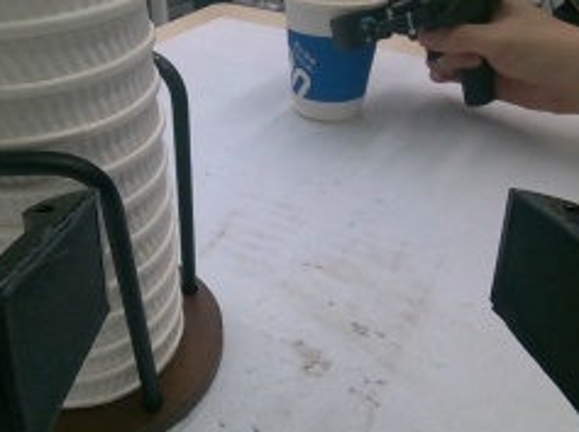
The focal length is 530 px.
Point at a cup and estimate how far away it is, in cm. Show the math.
Location: (331, 67)
Edge pixels: (289, 52), (372, 52)
Span in pixels = 372 − 289 = 83 px
Physical span ≈ 6.3 cm
Depth = focal length × physical span / span in pixels = 530 × 6.3 / 83 = 40.2 cm
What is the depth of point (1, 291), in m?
0.069
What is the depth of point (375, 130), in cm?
42.4
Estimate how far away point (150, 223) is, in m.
0.182
